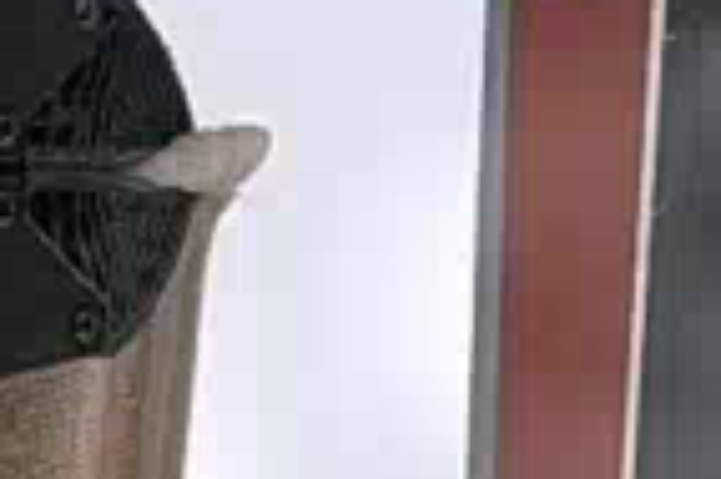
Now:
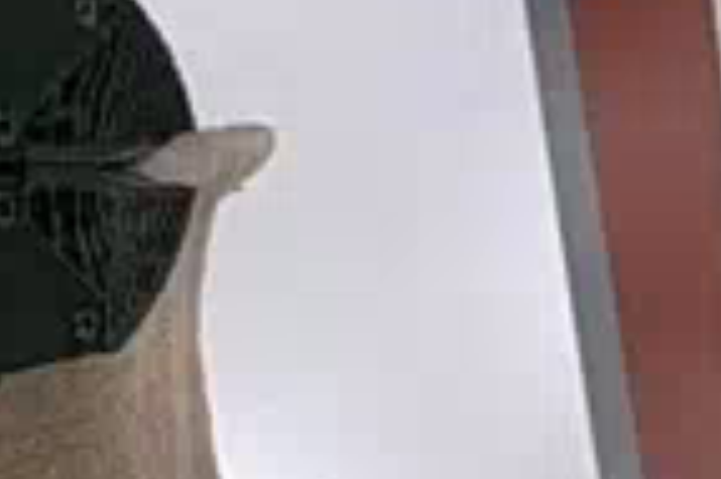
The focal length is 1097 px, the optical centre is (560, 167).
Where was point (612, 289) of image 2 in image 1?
[499, 303]
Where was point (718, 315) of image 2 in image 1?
[597, 349]
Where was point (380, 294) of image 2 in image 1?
[301, 198]
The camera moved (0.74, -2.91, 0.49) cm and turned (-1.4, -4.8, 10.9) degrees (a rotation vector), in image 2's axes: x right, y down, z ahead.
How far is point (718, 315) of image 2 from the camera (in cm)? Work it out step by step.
Same point in image 1: (597, 349)
Lens distortion: small
With the camera's turn undone = (597, 349) rotated by (1.4, 4.8, -10.9) degrees = (720, 304)
Parallax in y = 304 - 315 = -11 px
Pixels from centre = 304 - 167 = 137 px
Depth = (focal length * move down - pixels from centre * move ahead) / parallax = (1097 * (-2.91) - 137 * 0.49) / (-11) = (-3192.27 - 67.13) / (-11) = -3259.4 / (-11) = 296.3 cm
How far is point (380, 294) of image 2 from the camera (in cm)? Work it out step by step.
Same point in image 1: (301, 198)
Lens distortion: small
With the camera's turn undone = (301, 198) rotated by (1.4, 4.8, -10.9) degrees = (404, 210)
Parallax in y = 210 - 294 = -84 px
Pixels from centre = 210 - 167 = 43 px
Depth = (focal length * move down - pixels from centre * move ahead) / parallax = (1097 * (-2.91) - 43 * 0.49) / (-84) = (-3192.27 - 21.07) / (-84) = -3213.34 / (-84) = 38.3 cm
